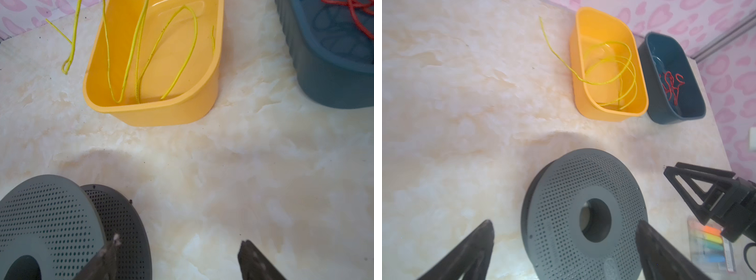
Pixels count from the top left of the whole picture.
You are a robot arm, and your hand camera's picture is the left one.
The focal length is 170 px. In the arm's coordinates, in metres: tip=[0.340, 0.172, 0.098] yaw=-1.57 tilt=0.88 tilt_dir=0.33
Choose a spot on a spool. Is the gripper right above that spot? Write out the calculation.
Spool: pixel (38, 211)
Going straight down, the gripper lands at: (208, 237)
Offset right in the image ≈ -0.154 m
Offset up in the image ≈ 0.023 m
Image right, in the arm's axes = (cos(yaw), sin(yaw)) = (cos(-1.57), sin(-1.57)) = (0.001, -1.000)
Image up, in the arm's axes = (-sin(yaw), cos(yaw)) = (1.000, 0.001)
Move = offset right × image right + offset up × image up = -0.154 × (0.001, -1.000) + 0.023 × (1.000, 0.001) = (0.023, 0.154) m
Goal = tip + move = (0.340, 0.172) + (0.023, 0.154) = (0.363, 0.326) m
Length of the move = √(0.023² + 0.154²) = 0.156 m
Lined up (within 0.02 m)? 0.156 ≥ 0.02, so no
